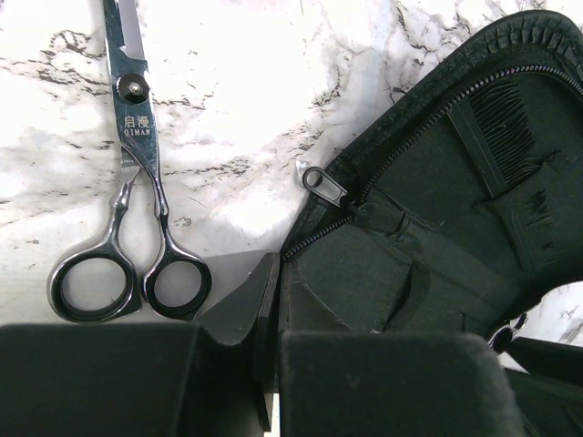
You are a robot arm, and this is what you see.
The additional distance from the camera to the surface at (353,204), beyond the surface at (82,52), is 5.7 centimeters.
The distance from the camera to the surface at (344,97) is 15.1 centimeters.
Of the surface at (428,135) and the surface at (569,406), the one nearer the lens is the surface at (428,135).
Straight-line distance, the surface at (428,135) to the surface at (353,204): 4.3 centimeters.
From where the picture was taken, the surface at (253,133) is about 13.4 centimeters away.
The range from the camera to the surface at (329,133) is 15.1 centimeters.
